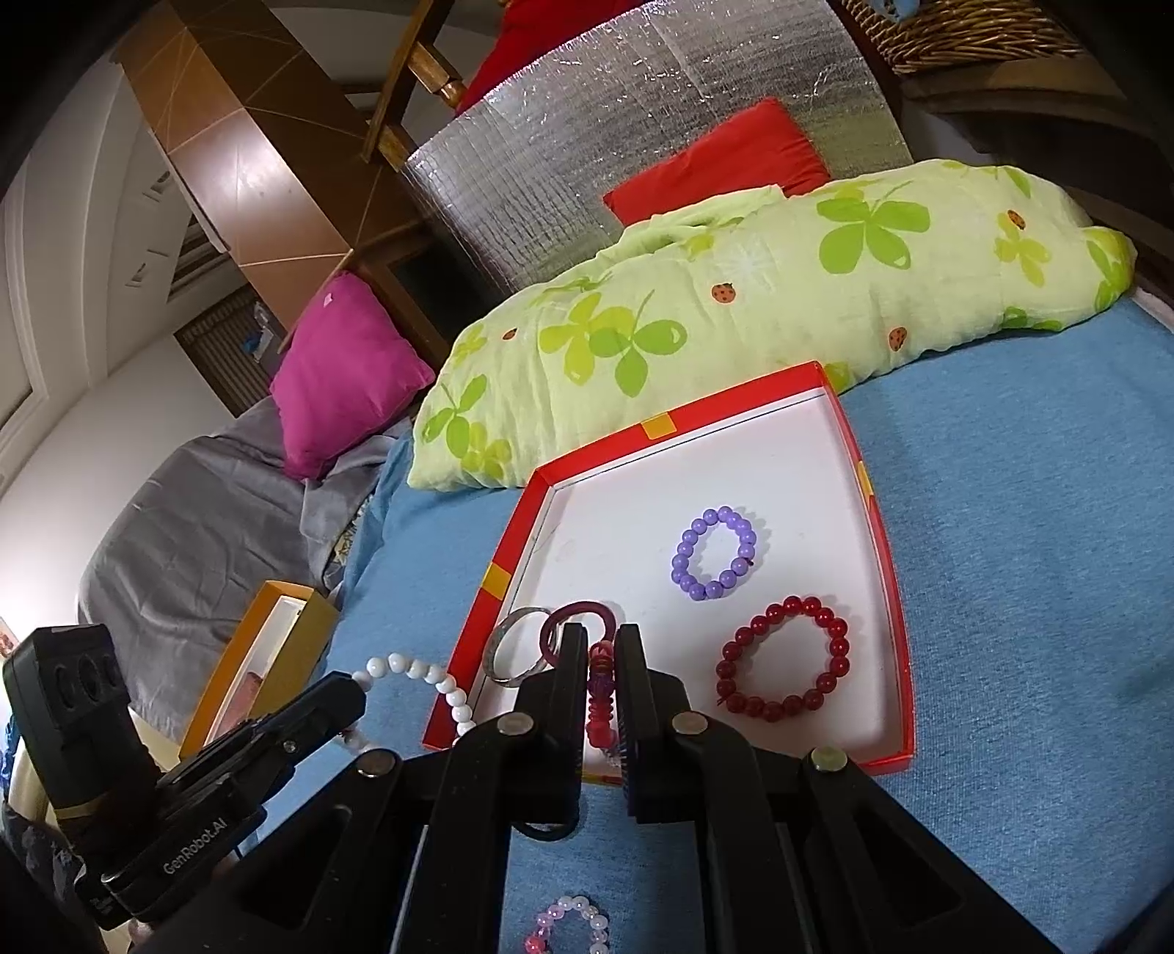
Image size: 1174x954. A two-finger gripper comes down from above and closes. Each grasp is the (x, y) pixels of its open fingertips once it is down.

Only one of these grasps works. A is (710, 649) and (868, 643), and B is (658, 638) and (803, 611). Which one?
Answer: A

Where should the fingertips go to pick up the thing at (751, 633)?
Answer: [[705, 669], [867, 641]]

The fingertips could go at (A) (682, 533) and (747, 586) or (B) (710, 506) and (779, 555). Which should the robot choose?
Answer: A

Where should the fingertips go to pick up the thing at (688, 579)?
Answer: [[658, 590], [768, 519]]

